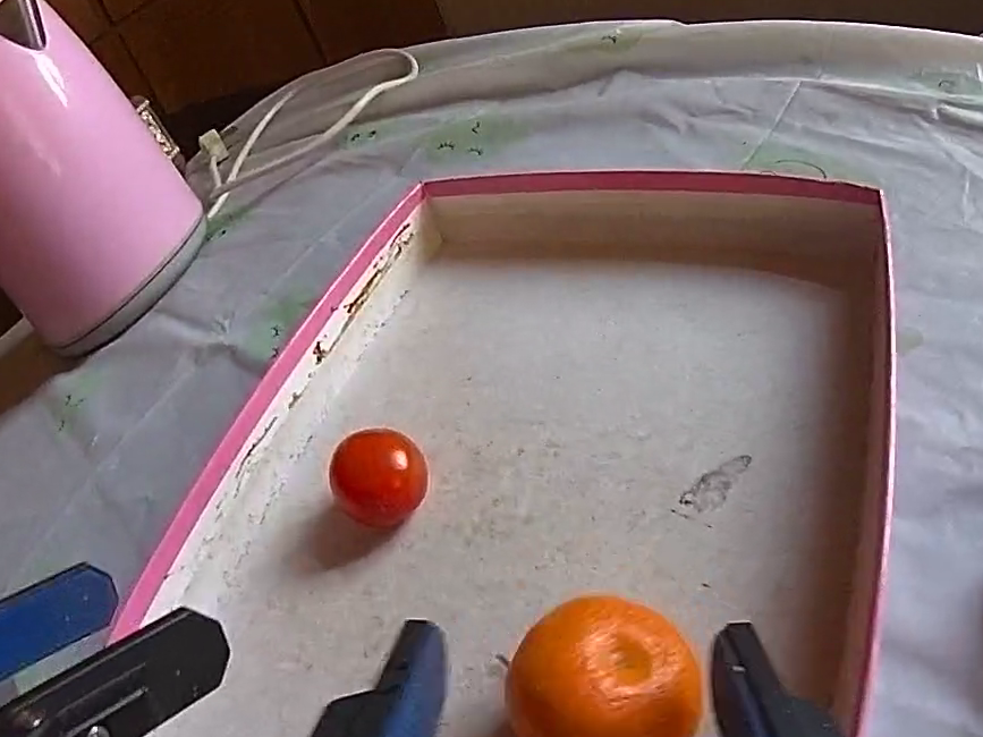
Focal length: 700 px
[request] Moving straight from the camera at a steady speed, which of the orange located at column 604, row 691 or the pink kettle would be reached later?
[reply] the pink kettle
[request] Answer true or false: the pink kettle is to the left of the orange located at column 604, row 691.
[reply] true
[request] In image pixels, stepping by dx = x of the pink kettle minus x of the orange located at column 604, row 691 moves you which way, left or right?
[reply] left
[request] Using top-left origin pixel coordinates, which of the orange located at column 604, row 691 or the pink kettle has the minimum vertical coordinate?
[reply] the pink kettle
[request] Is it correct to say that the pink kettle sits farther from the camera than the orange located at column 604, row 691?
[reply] yes
